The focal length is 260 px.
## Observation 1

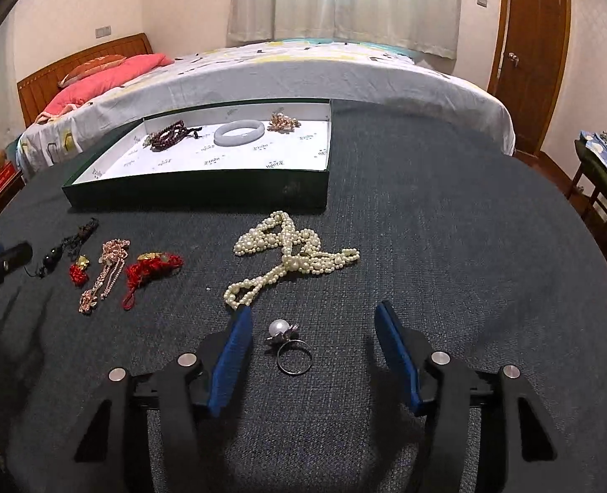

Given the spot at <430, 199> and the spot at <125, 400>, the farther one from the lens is the spot at <430, 199>.
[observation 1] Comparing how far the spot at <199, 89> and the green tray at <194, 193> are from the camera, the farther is the spot at <199, 89>.
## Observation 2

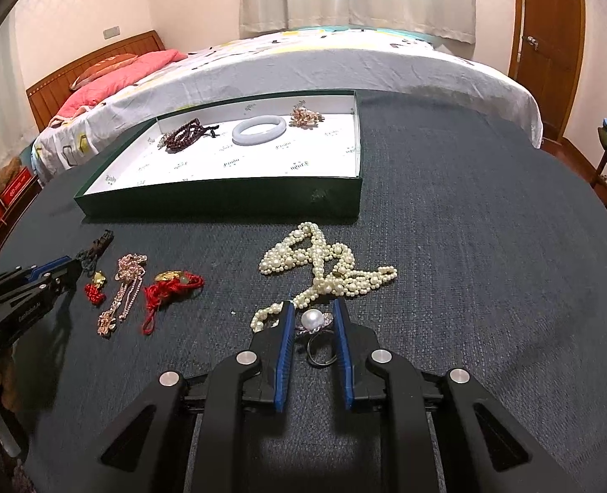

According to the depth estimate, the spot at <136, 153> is 31.4 cm from the camera.
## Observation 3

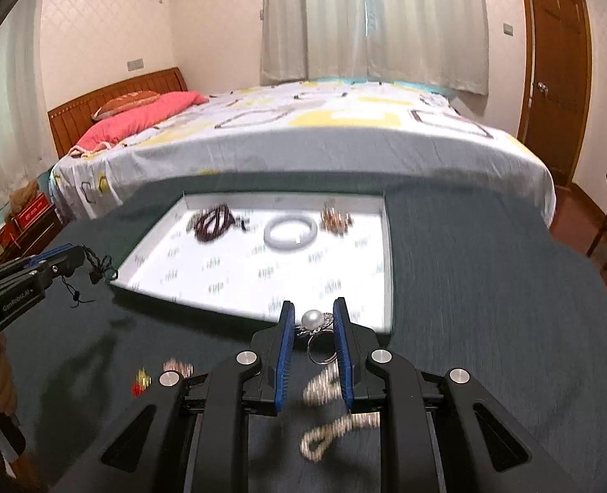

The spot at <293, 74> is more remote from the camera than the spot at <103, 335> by 134.8 cm.
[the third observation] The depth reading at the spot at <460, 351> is 18.1 cm.
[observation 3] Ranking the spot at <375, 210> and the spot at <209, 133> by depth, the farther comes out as the spot at <209, 133>.
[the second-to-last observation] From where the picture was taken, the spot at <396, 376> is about 6.7 cm away.
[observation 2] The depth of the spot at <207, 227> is 19.5 cm.
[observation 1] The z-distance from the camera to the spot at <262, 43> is 134.5 cm.
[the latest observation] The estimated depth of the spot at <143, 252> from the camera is 31.5 cm.
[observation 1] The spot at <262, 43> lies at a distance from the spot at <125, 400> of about 195.4 cm.
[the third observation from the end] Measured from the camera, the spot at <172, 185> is 19.5 cm away.
